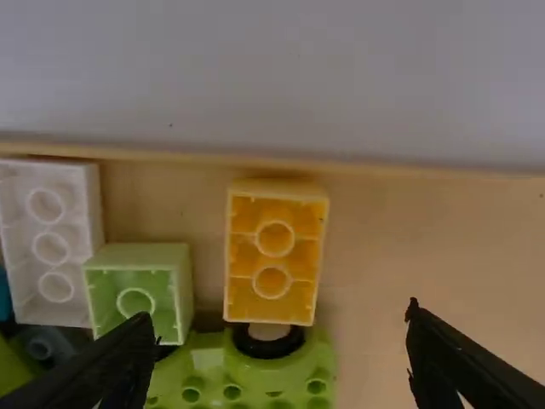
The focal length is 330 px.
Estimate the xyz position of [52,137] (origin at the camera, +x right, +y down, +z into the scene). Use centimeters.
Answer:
(-8.6, -2.6, 12.4)

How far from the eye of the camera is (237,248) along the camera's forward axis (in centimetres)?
11.4

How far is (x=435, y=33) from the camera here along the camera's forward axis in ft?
0.39

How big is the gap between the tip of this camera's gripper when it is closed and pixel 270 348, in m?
0.04

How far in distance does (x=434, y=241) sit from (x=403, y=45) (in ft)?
0.25

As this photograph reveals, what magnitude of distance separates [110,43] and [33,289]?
0.10 m

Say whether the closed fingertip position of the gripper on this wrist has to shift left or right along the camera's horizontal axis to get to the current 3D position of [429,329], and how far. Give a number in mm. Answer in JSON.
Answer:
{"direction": "right", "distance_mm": 36}

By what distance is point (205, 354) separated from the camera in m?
0.13

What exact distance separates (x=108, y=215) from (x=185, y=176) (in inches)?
1.37

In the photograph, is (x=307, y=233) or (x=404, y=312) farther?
(x=404, y=312)

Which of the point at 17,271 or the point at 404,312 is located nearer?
the point at 17,271

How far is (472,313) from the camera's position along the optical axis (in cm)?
14.7

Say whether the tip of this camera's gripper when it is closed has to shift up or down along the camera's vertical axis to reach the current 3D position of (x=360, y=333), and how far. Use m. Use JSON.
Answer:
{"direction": "down", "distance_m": 0.022}

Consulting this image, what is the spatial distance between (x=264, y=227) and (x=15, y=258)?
94 mm

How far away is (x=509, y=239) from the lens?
136 mm

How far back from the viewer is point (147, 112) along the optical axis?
4.86 inches

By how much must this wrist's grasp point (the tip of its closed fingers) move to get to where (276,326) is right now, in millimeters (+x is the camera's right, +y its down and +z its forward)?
(-2, 11, 33)

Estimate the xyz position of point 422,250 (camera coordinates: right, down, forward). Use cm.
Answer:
(5.9, 1.8, 13.7)

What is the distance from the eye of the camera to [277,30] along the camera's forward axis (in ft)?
0.38

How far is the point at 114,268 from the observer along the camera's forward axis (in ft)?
0.38

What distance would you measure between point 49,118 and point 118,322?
0.08 meters

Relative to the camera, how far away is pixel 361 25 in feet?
0.39

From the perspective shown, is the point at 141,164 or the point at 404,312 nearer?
the point at 141,164

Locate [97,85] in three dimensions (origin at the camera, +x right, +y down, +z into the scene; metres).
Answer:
(-0.067, -0.045, 0.121)

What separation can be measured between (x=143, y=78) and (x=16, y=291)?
0.09 m
